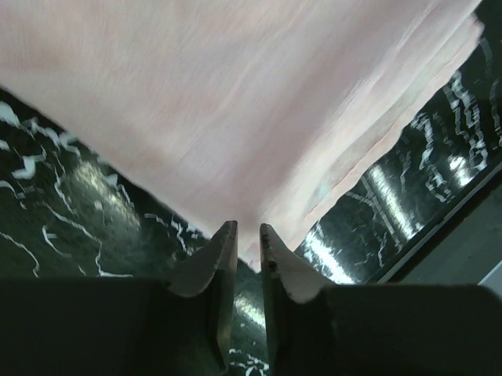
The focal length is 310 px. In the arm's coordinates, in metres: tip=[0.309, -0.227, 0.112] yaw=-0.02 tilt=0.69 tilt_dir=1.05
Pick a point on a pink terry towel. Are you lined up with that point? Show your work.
Pink terry towel: at (246, 110)
Going straight down, the gripper lands at: (203, 184)
Gap right in the image ≈ 0.032 m
Gap up in the image ≈ 0.055 m
Image right, in the arm's axes = (cos(yaw), sin(yaw)) = (cos(-0.02), sin(-0.02)) = (1.000, -0.020)
Image up, in the arm's axes = (-sin(yaw), cos(yaw)) = (0.020, 1.000)
Move = gap right × image right + gap up × image up = 0.032 × (1.000, -0.020) + 0.055 × (0.020, 1.000) = (0.033, 0.054) m
New position = tip + move = (0.309, -0.227) + (0.033, 0.054) = (0.342, -0.173) m
Length of the move = √(0.033² + 0.054²) = 0.063 m
Lined up (within 0.02 m)? 0.063 ≥ 0.02, so no
